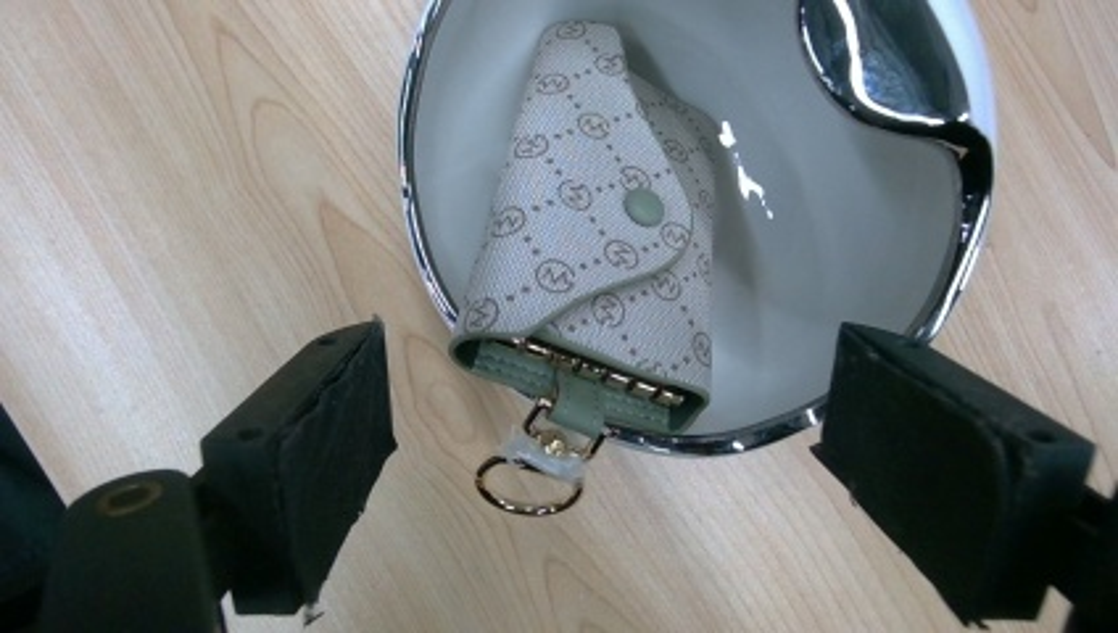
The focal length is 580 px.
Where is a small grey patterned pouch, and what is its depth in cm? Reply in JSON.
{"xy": [584, 320], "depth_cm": 12.5}
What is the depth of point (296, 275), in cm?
20.3
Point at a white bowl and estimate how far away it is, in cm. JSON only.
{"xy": [860, 162], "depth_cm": 13.8}
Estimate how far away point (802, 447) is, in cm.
22.1
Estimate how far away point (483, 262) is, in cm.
12.3
